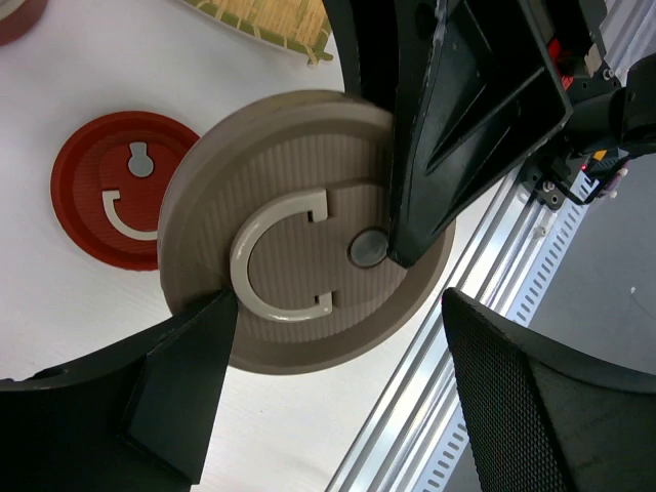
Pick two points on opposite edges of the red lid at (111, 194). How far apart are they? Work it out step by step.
Physical size ~ 10.6 cm
Opposite edges: (93, 255), (138, 112)
Size in the image = sqrt((138 - 93)**2 + (255 - 112)**2) = 150 px
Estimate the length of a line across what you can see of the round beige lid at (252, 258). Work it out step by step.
Physical size ~ 8.6 cm
Opposite edges: (169, 305), (388, 182)
Size in the image = sqrt((388 - 169)**2 + (305 - 182)**2) = 251 px
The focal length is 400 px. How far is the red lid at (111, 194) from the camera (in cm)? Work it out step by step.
Depth = focal length * physical size / size in the image = 400 * 10.6 / 150 = 28.3 cm
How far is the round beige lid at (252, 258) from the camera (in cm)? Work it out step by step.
Depth = focal length * physical size / size in the image = 400 * 8.6 / 251 = 13.7 cm
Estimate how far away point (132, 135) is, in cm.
28.6
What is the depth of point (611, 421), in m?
0.055
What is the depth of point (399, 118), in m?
0.128
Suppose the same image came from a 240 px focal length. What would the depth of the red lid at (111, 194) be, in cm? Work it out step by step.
Depth = focal length * physical size / size in the image = 240 * 10.6 / 150 = 17.0 cm
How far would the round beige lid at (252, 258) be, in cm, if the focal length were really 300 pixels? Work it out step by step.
Depth = focal length * physical size / size in the image = 300 * 8.6 / 251 = 10.3 cm
